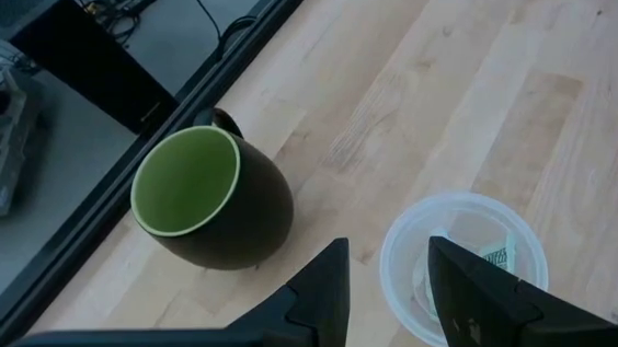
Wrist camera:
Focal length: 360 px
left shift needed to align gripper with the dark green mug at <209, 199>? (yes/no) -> yes
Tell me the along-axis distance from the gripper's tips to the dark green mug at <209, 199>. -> 169 mm
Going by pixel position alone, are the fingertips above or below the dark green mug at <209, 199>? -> below
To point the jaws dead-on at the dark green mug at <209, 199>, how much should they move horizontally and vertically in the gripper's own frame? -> left 127 mm / down 52 mm
